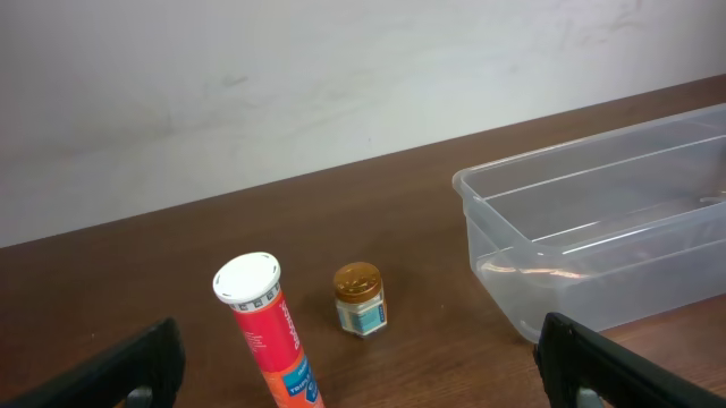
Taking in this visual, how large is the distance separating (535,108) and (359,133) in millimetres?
333

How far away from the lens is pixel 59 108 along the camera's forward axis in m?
0.504

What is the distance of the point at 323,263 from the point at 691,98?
2.340 feet

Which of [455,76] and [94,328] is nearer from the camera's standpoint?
[94,328]

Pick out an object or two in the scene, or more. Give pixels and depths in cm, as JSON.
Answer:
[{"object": "small amber jar", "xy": [360, 299], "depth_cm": 28.6}, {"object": "white wall", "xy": [284, 68], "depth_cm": 54.7}, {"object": "white cap", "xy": [247, 277], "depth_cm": 17.7}]

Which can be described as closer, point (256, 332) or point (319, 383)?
point (256, 332)

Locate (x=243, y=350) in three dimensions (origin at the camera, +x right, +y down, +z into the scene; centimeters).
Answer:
(-10.4, 12.6, 31.7)

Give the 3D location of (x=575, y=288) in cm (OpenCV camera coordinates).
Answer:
(13.6, 5.4, 23.6)

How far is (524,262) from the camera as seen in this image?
0.236 meters

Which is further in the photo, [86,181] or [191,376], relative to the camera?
[86,181]

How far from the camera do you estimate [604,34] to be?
635mm

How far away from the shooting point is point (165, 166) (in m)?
0.571

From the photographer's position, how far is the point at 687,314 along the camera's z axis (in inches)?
10.71

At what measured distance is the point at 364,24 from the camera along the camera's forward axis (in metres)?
0.544

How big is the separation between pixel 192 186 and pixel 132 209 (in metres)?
0.103

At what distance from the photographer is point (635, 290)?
0.252 meters

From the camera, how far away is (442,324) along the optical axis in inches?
12.06
